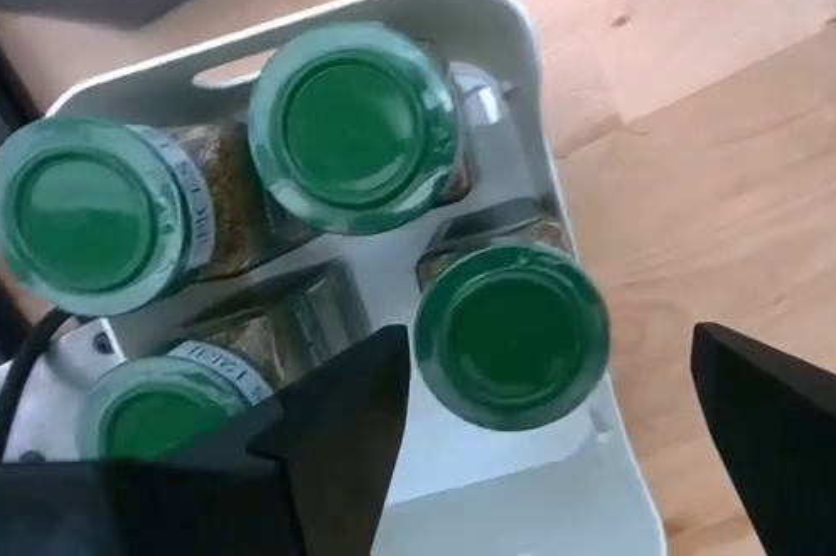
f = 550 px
Suppose the robot spins its wrist half a turn around the camera's viewing axis. Would the green lid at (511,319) then appear left or right of the green-lidded jar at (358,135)?
Answer:
left
Suppose the image were accidentally flipped horizontally. Would the green-lidded jar then show up to the right or left of the green lid?
Answer:
right
